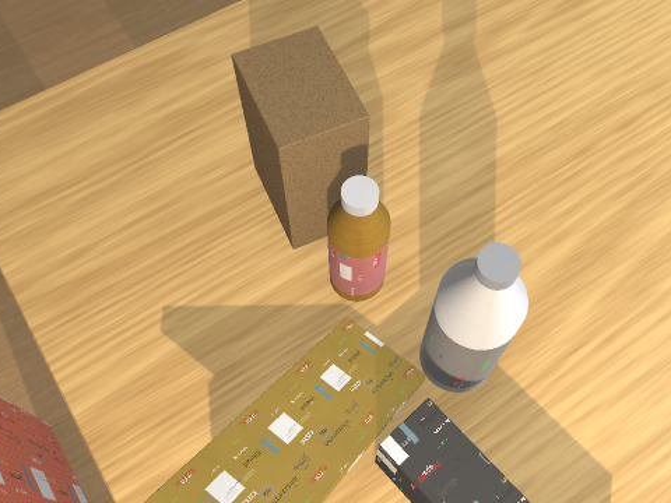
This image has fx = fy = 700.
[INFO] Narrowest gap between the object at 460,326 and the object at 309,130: 0.13 m
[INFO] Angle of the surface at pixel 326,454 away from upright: 64°
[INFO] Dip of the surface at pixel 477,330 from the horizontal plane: 63°
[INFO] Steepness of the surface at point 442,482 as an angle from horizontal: 0°
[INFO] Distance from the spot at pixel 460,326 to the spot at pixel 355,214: 0.12 m
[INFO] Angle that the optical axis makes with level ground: 64°
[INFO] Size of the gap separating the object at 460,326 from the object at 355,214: 0.06 m
